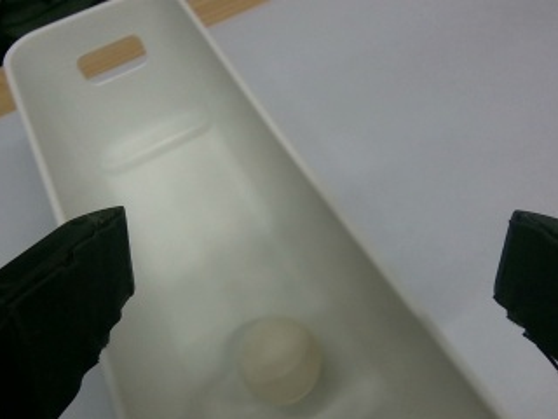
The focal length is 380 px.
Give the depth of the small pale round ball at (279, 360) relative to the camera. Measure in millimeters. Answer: 202 millimeters from the camera.
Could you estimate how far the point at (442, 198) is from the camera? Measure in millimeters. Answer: The camera is 242 millimeters from the point at (442, 198).
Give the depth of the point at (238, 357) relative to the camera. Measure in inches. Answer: 8.1 inches.
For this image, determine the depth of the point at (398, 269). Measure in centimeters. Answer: The camera is 22.3 centimeters from the point at (398, 269).
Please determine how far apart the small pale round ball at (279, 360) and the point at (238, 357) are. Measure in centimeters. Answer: 2.3 centimeters or so.
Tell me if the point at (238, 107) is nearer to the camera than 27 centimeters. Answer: Yes
